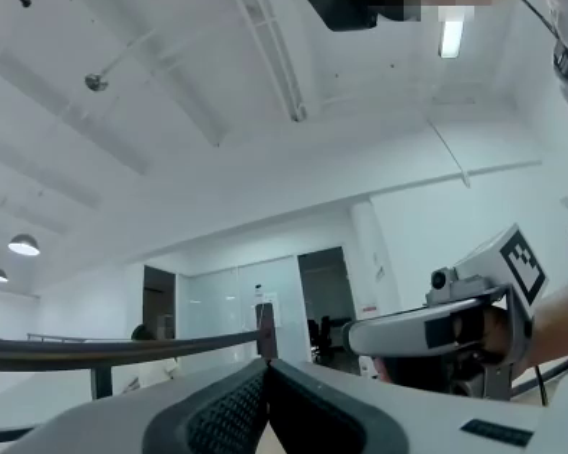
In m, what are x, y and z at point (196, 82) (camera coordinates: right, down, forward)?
(-1.179, -2.078, 2.708)

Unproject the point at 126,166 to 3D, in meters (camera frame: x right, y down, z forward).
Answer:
(-3.107, -1.304, 3.711)

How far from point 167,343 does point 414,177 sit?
2.964 metres

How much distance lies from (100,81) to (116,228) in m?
3.122

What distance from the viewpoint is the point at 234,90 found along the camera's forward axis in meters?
2.937

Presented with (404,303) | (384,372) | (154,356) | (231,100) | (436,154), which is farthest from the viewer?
(231,100)

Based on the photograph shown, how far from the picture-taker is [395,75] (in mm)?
2791

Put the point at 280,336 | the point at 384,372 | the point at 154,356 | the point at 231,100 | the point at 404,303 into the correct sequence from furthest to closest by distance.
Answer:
the point at 280,336
the point at 231,100
the point at 404,303
the point at 154,356
the point at 384,372

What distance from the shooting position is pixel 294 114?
322.7cm

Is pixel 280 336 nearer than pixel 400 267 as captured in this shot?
No

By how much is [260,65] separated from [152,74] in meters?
1.406

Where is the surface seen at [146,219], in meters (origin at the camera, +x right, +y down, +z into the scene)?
(-2.466, -0.185, 3.501)

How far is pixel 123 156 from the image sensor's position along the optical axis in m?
3.447

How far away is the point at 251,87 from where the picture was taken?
2.936 meters

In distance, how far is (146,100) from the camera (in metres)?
2.741

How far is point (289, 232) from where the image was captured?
515.4cm

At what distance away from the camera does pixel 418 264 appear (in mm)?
2199

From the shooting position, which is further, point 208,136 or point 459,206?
point 208,136

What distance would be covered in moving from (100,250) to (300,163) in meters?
4.318

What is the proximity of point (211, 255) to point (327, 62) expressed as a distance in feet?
15.508

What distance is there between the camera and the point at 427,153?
2.612 metres

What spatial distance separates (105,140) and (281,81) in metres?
3.137

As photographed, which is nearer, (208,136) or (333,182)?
(333,182)
